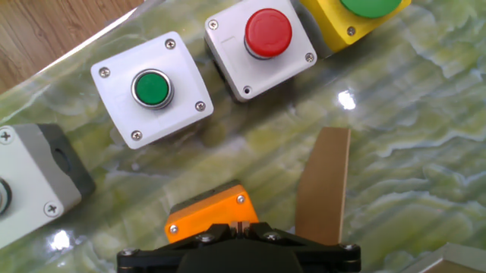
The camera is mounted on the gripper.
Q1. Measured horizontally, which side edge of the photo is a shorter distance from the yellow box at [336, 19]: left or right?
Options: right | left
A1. right

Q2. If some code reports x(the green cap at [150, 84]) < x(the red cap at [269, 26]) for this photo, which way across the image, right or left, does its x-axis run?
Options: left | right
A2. right

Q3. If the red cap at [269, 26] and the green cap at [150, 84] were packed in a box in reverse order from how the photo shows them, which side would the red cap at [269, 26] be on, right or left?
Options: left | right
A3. left

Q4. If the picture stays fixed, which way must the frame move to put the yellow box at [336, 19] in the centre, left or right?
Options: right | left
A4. right

